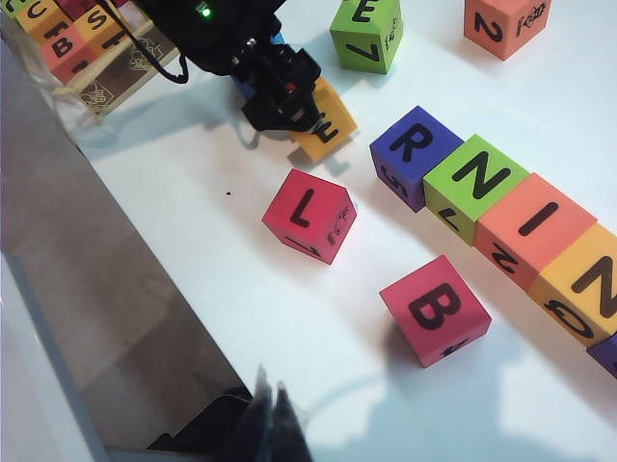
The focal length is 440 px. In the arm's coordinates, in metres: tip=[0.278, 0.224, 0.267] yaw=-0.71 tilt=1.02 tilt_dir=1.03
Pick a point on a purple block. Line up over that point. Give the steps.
Purple block: at (416, 143)
Going straight down, the gripper lands at: (391, 431)
Gap right in the picture ≈ 0.035 m
Gap up in the picture ≈ 0.197 m
Picture right, in the arm's axes = (cos(yaw), sin(yaw)) = (cos(-0.71), sin(-0.71)) = (0.758, -0.652)
Picture up, in the arm's axes = (-sin(yaw), cos(yaw)) = (0.652, 0.758)
Move = gap right × picture right + gap up × picture up = 0.035 × (0.758, -0.652) + 0.197 × (0.652, 0.758) = (0.155, 0.127) m
Goal = tip + move = (0.278, 0.224) + (0.155, 0.127) = (0.433, 0.351) m
Length of the move = √(0.155² + 0.127²) = 0.200 m
Lined up before the move (within 0.02 m)? 0.200 ≥ 0.02, so no
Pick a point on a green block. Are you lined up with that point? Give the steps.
Green block: at (476, 175)
Going straight down, the gripper lands at: (391, 431)
Gap right in the picture ≈ 0.073 m
Gap up in the picture ≈ 0.163 m
Picture right, in the arm's axes = (cos(yaw), sin(yaw)) = (cos(-0.71), sin(-0.71)) = (0.758, -0.652)
Picture up, in the arm's axes = (-sin(yaw), cos(yaw)) = (0.652, 0.758)
Move = gap right × picture right + gap up × picture up = 0.073 × (0.758, -0.652) + 0.163 × (0.652, 0.758) = (0.162, 0.076) m
Goal = tip + move = (0.278, 0.224) + (0.162, 0.076) = (0.440, 0.300) m
Length of the move = √(0.162² + 0.076²) = 0.179 m
Lined up (within 0.02 m)? 0.179 ≥ 0.02, so no
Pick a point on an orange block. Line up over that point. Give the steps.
Orange block: at (534, 223)
Going straight down, the gripper lands at: (391, 431)
Gap right in the picture ≈ 0.104 m
Gap up in the picture ≈ 0.123 m
Picture right, in the arm's axes = (cos(yaw), sin(yaw)) = (cos(-0.71), sin(-0.71)) = (0.758, -0.652)
Picture up, in the arm's axes = (-sin(yaw), cos(yaw)) = (0.652, 0.758)
Move = gap right × picture right + gap up × picture up = 0.104 × (0.758, -0.652) + 0.123 × (0.652, 0.758) = (0.159, 0.025) m
Goal = tip + move = (0.278, 0.224) + (0.159, 0.025) = (0.437, 0.249) m
Length of the move = √(0.159² + 0.025²) = 0.161 m
Lined up before the move (within 0.02 m)? 0.161 ≥ 0.02, so no
